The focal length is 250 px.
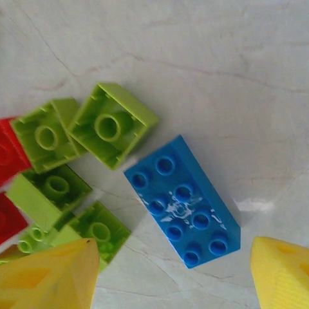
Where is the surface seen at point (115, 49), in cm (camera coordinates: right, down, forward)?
(-2.1, -5.6, 13.6)

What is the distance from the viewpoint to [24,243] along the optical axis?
16.6cm

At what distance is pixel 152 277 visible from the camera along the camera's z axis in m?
0.167

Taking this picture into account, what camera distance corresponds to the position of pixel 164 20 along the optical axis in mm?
124

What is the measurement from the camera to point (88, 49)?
0.462 feet

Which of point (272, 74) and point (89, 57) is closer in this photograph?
point (272, 74)

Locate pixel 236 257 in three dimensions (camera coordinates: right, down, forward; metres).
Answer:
(0.048, 0.060, 0.144)

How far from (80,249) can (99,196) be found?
0.084 m

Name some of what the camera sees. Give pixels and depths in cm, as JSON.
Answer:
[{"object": "blue brick", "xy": [182, 209], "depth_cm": 12.6}]

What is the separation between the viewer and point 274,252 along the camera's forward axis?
73mm

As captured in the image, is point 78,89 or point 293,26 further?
point 78,89

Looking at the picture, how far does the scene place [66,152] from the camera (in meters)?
0.141

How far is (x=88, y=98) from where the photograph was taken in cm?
12.1

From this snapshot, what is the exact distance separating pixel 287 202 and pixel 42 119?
138 millimetres

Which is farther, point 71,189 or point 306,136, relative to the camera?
point 71,189

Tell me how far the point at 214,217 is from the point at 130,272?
3.28 inches

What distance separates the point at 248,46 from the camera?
11.5 centimetres

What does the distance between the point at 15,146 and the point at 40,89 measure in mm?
38
